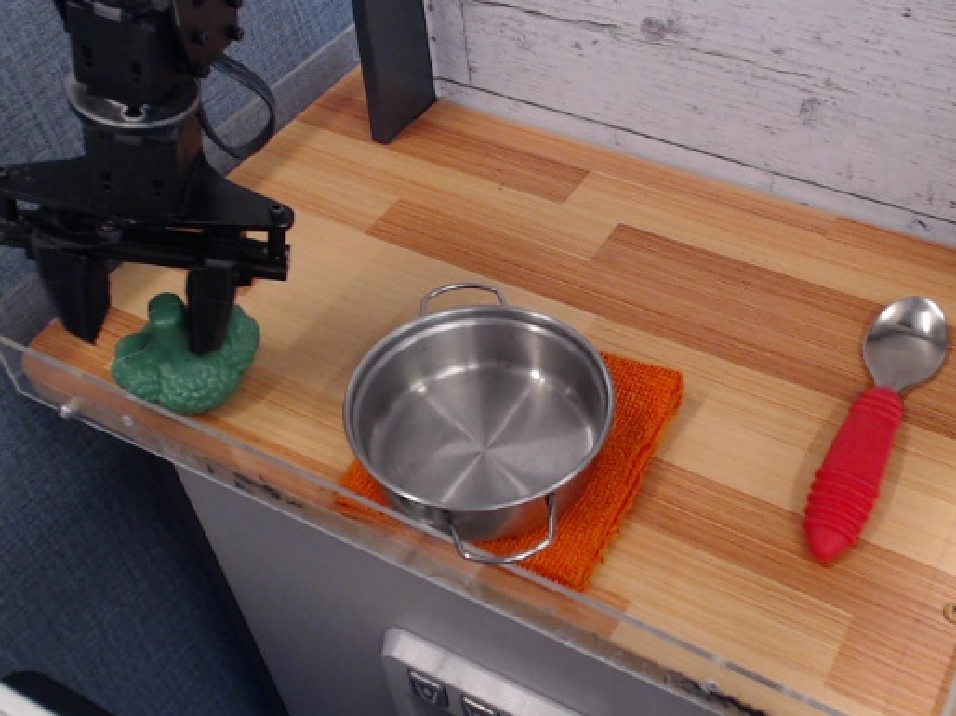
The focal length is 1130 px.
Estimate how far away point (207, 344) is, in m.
0.434
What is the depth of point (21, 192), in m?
0.387
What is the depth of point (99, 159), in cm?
37.4
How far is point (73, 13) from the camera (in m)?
0.341
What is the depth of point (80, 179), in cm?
39.8
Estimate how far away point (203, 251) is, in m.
0.411
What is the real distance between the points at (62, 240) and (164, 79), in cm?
8.0
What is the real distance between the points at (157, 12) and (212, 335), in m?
0.132
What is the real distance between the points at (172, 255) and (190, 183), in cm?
2.7
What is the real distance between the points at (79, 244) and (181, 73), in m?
0.083
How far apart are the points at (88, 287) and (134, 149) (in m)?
0.075
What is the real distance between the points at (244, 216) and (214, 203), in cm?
1.2
